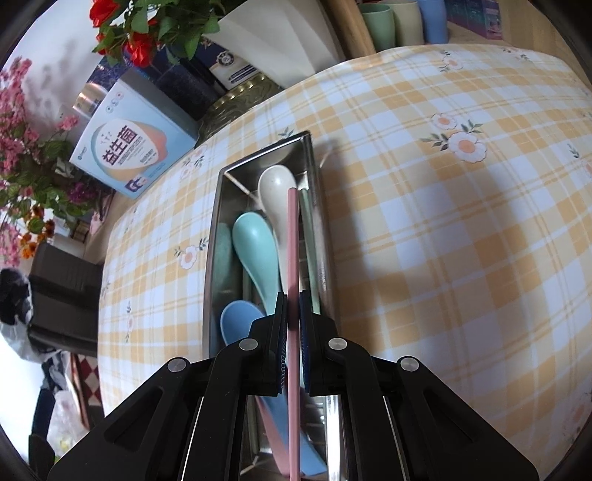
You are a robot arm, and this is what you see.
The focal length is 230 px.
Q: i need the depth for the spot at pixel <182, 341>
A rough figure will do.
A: 0.21 m
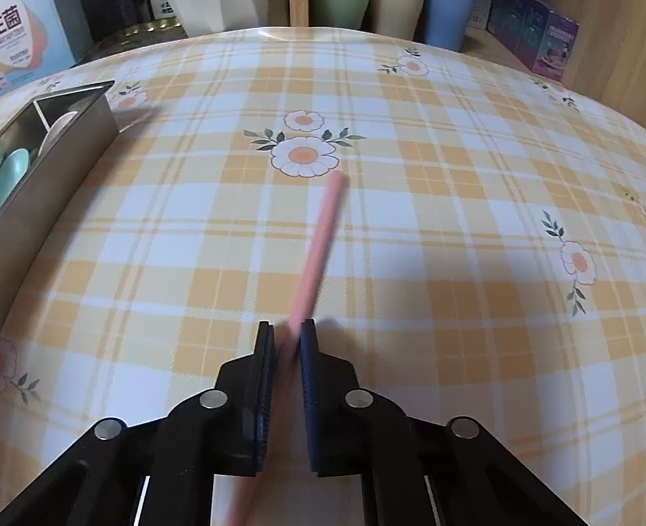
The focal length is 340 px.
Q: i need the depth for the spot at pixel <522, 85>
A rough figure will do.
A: 0.29 m
